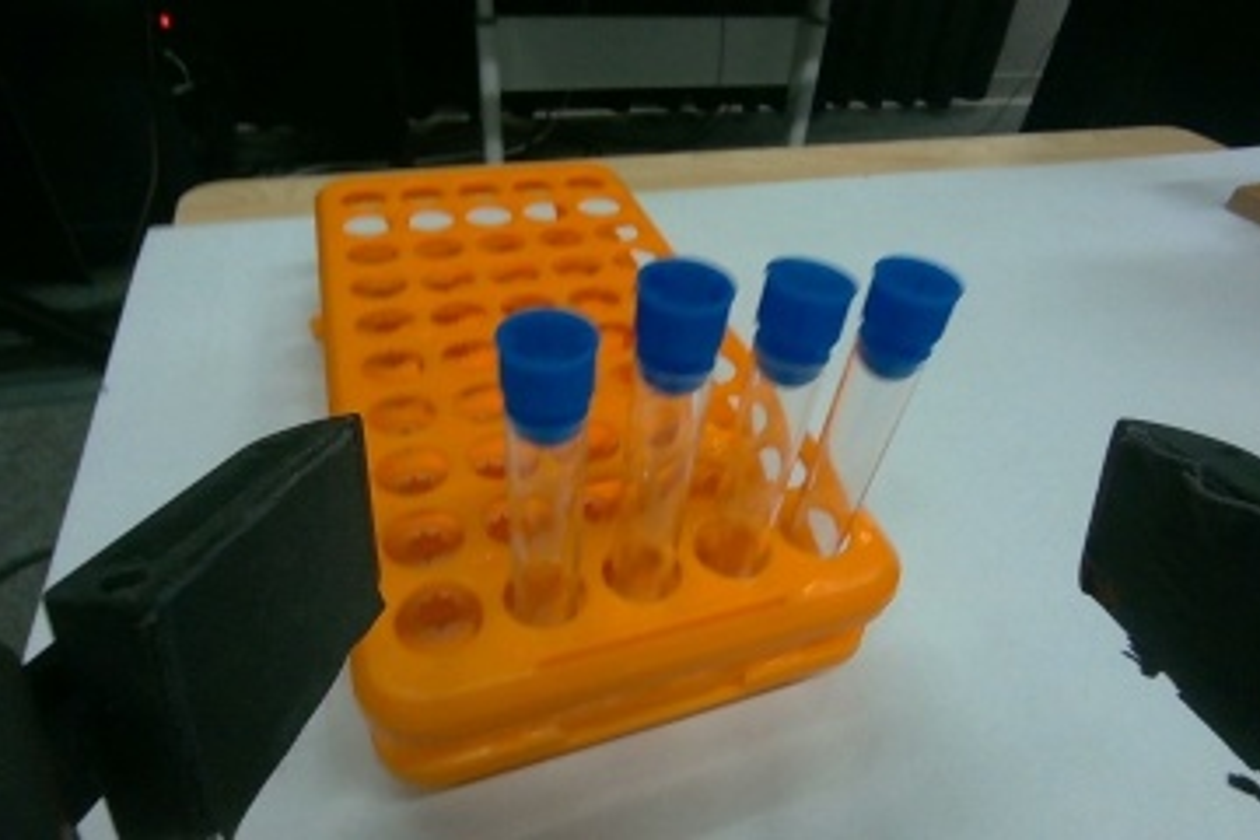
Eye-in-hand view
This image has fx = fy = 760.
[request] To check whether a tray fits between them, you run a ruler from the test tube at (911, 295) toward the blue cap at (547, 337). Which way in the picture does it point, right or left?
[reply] Left
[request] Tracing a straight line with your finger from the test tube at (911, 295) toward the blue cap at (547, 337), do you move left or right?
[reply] Left
